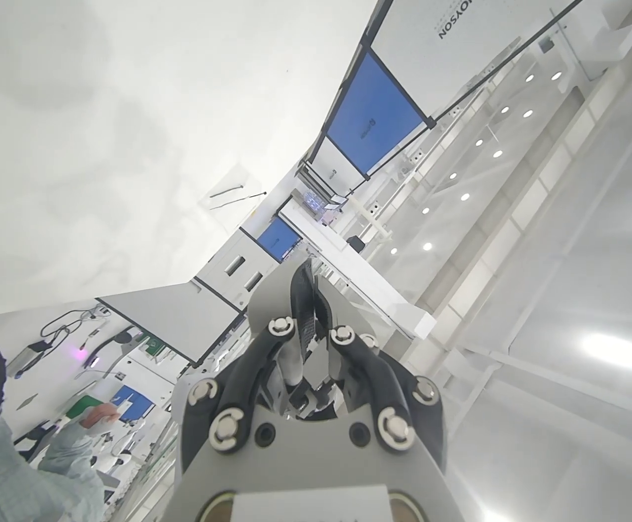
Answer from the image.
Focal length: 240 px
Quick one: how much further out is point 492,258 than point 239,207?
Around 97.9 inches
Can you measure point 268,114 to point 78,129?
Around 10.7 inches
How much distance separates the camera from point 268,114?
Around 13.9 inches
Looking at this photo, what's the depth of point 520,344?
Around 94.1 inches
